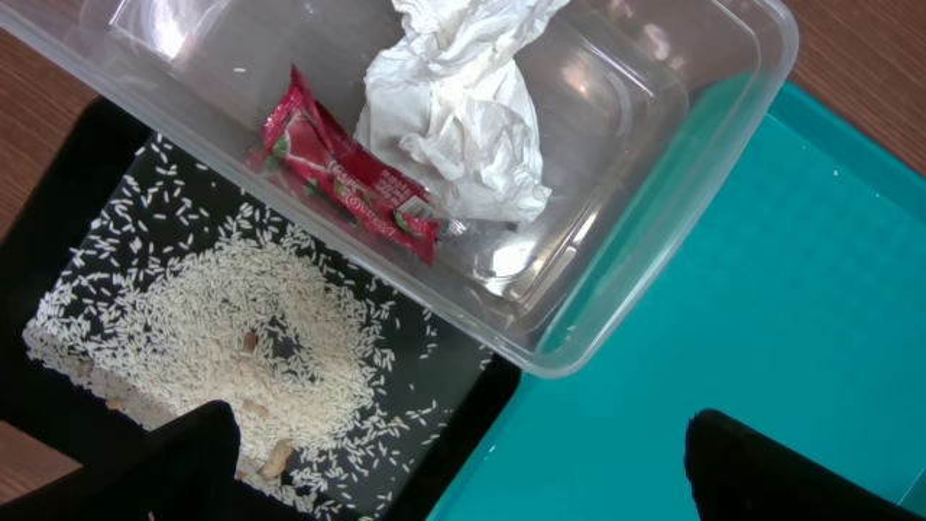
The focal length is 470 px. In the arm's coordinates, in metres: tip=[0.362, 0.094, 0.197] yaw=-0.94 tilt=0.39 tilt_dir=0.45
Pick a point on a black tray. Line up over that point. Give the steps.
Black tray: pixel (55, 411)
Spot straight below the gripper: (443, 324)
Error right in the image ≈ -0.234 m
Error up in the image ≈ -0.074 m
Image right, in the arm's axes = (cos(yaw), sin(yaw)) = (cos(-0.94), sin(-0.94)) = (0.590, -0.808)
Image up, in the arm's axes = (-sin(yaw), cos(yaw)) = (0.808, 0.590)
Move = error right × image right + error up × image up = -0.234 × (0.590, -0.808) + (-0.074) × (0.808, 0.590) = (-0.198, 0.145) m
Target = tip + move = (0.362, 0.094) + (-0.198, 0.145) = (0.164, 0.239) m
Distance to move = √((-0.198)² + 0.145²) = 0.245 m
Already lined up (within 0.02 m)? 0.245 ≥ 0.02, so no
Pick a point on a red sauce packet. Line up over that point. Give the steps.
Red sauce packet: pixel (307, 139)
Spot straight below the gripper: (443, 324)
Error right in the image ≈ -0.072 m
Error up in the image ≈ 0.087 m
Image right, in the arm's axes = (cos(yaw), sin(yaw)) = (cos(-0.94), sin(-0.94)) = (0.590, -0.808)
Image up, in the arm's axes = (-sin(yaw), cos(yaw)) = (0.808, 0.590)
Move = error right × image right + error up × image up = -0.072 × (0.590, -0.808) + 0.087 × (0.808, 0.590) = (0.028, 0.110) m
Target = tip + move = (0.362, 0.094) + (0.028, 0.110) = (0.390, 0.204) m
Distance to move = √(0.028² + 0.110²) = 0.114 m
Already lined up (within 0.02 m)? 0.114 ≥ 0.02, so no
